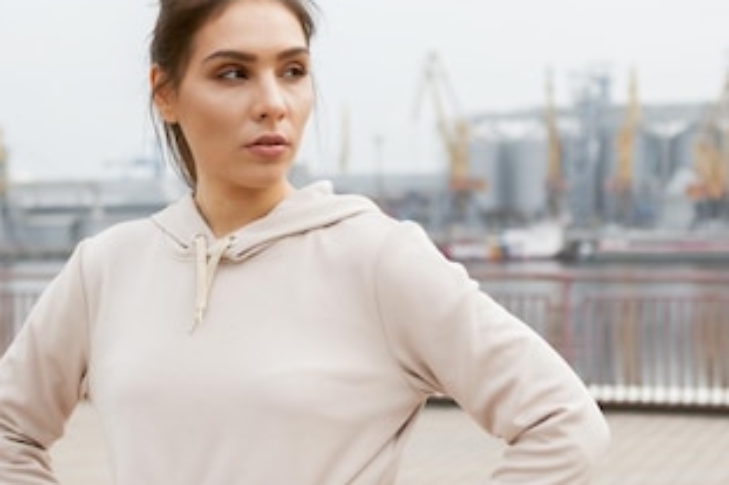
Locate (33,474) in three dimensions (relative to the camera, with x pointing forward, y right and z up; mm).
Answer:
(1822, -402, -282)

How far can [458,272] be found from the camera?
1.64 meters

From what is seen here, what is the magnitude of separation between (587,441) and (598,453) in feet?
0.07

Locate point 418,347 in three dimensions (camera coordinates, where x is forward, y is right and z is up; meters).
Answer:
(1.62, 0.06, -0.11)

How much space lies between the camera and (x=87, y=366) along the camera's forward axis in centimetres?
184

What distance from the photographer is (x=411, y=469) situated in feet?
30.9

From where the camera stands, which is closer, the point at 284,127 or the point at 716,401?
the point at 284,127

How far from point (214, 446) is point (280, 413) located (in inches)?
3.3

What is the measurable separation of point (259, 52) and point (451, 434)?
31.2 feet

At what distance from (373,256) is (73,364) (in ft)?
1.45

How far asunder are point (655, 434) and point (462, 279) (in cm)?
958

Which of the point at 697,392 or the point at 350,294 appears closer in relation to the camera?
the point at 350,294

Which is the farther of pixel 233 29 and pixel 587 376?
pixel 587 376

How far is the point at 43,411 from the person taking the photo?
6.07 ft

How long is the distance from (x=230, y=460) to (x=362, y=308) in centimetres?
22

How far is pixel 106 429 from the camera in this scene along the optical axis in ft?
5.67

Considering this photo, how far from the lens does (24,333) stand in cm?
185

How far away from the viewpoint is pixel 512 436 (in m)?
1.63

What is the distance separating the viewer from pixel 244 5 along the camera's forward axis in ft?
5.44

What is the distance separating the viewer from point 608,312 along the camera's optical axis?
42.4ft

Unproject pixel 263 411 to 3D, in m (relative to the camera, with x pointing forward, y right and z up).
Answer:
(1.55, -0.10, -0.18)
